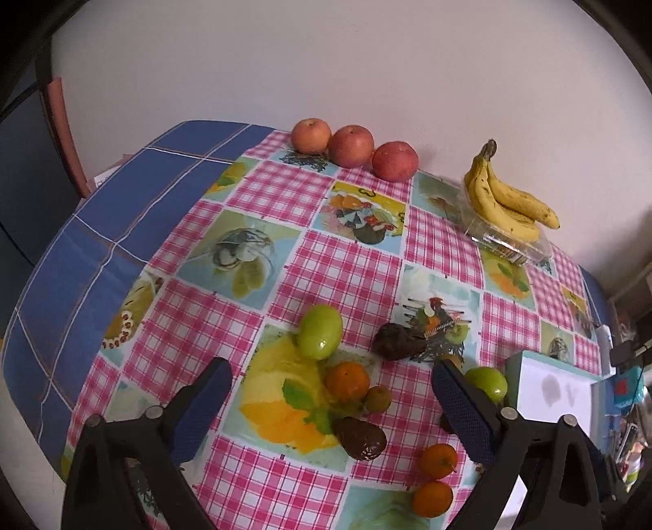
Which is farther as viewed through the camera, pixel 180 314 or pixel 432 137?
pixel 432 137

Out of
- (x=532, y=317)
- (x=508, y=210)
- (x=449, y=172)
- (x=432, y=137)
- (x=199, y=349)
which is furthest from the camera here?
(x=449, y=172)

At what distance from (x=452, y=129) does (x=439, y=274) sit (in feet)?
0.96

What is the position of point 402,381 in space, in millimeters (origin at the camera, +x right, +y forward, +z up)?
(73, 231, -95)

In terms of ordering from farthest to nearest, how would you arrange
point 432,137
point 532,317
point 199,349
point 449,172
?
point 449,172
point 432,137
point 532,317
point 199,349

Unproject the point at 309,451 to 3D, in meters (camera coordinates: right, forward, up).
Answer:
(-0.018, 0.185, -0.144)

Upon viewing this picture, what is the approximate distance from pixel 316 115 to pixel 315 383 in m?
0.47

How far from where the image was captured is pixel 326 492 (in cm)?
16.5

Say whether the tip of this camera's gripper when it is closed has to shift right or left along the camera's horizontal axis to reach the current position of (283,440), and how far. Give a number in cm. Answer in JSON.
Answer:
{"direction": "left", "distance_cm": 4.0}

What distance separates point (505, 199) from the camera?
31.0cm

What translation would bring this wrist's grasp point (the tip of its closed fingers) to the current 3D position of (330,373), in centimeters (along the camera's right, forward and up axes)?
(0.0, 7.8, -4.0)

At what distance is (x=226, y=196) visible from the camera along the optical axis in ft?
1.05

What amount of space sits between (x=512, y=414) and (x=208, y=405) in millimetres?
111

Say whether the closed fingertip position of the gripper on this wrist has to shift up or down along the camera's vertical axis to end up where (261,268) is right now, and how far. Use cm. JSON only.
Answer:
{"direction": "up", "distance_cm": 5.6}

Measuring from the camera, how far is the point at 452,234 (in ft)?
1.15

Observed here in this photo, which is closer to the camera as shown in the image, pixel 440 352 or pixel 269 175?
pixel 440 352

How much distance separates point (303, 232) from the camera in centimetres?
30.4

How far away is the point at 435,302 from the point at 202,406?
270 mm

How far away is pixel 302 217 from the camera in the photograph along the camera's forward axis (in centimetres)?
31.5

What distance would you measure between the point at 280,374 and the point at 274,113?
0.50 m

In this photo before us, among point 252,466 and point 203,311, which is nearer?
point 252,466

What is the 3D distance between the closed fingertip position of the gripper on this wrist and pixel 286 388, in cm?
10.8

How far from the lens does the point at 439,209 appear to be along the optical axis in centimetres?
38.3

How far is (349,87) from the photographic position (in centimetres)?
35.0

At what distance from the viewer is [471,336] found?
0.27 meters

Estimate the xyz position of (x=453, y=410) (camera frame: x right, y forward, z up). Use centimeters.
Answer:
(5.0, 8.4, -5.0)

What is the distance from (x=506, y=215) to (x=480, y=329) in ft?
0.59
